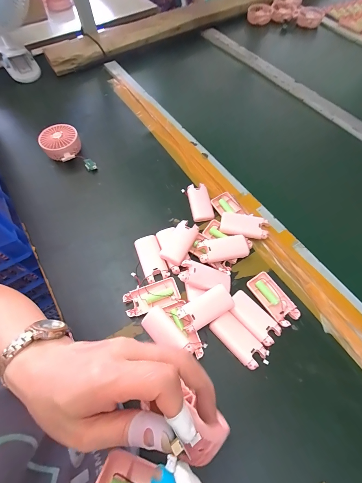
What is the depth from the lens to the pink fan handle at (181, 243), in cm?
46.2
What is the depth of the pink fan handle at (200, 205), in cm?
52.5
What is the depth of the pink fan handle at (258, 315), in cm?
41.4
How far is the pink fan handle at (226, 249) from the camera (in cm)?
45.0
